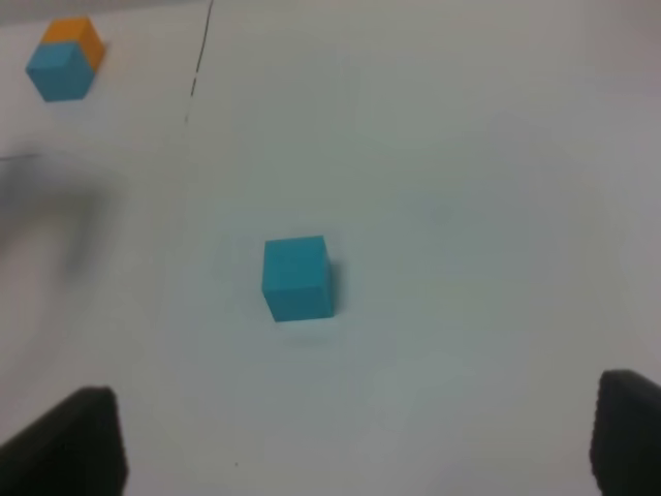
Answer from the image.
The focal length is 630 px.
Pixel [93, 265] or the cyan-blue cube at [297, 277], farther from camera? pixel [93, 265]
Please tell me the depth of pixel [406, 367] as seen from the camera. 38.6 cm
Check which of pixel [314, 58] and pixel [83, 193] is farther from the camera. pixel [314, 58]
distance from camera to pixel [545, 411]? 36.0 cm
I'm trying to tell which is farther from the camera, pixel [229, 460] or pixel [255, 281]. pixel [255, 281]
